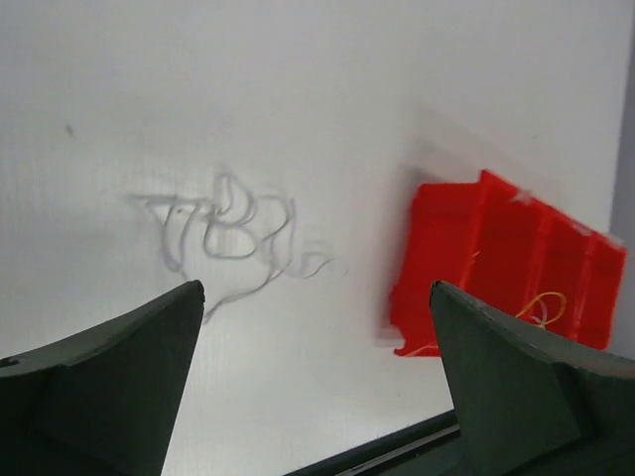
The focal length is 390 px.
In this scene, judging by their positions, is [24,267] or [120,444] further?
[24,267]

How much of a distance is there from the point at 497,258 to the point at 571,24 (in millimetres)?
376

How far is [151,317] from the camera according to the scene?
4.08 inches

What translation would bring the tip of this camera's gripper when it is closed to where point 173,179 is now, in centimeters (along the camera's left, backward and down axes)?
(9.6, -11.0, -6.0)

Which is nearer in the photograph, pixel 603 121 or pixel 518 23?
pixel 518 23

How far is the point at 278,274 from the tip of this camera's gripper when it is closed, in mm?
167

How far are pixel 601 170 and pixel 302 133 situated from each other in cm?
59.0

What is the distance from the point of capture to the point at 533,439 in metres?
0.077

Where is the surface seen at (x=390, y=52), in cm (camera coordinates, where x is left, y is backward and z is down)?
(-6.5, -35.5, -17.6)

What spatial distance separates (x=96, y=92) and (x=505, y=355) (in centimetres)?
25.3

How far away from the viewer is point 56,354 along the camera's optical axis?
0.259 feet

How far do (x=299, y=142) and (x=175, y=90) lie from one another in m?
0.099

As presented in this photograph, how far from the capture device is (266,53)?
0.943 feet

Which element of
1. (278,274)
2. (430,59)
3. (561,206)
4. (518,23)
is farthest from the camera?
(561,206)

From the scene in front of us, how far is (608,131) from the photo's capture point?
643 millimetres

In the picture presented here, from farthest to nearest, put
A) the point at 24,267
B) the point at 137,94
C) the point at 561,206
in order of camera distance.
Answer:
the point at 561,206 > the point at 137,94 > the point at 24,267

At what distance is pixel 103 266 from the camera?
24.1 centimetres

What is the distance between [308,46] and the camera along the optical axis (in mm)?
306

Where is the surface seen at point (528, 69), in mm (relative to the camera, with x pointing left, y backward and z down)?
(-264, -486, -220)

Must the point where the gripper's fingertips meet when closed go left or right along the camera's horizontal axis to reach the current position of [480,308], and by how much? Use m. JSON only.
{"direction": "right", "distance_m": 0.047}

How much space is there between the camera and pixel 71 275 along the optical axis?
9.13 inches

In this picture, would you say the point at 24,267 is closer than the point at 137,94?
Yes

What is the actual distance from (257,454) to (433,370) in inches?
8.63

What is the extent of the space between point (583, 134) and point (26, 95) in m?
0.689

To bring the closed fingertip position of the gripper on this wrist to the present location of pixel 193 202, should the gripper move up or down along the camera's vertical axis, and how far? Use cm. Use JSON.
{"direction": "up", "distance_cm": 4.6}

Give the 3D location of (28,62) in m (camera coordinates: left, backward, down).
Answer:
(0.159, -0.210, -0.099)

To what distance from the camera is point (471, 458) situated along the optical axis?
0.109 meters
